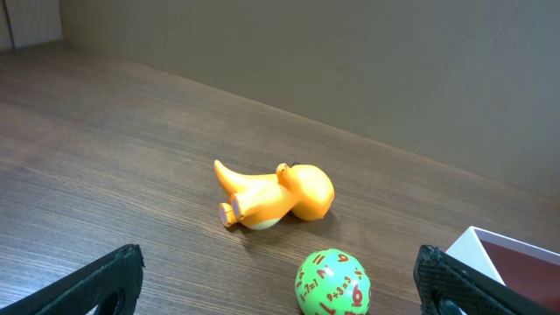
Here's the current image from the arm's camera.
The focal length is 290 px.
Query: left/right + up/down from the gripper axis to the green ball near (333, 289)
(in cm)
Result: 4.2 cm to the right; 11.9 cm down
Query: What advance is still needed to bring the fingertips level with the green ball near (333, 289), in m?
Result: About 0.085 m
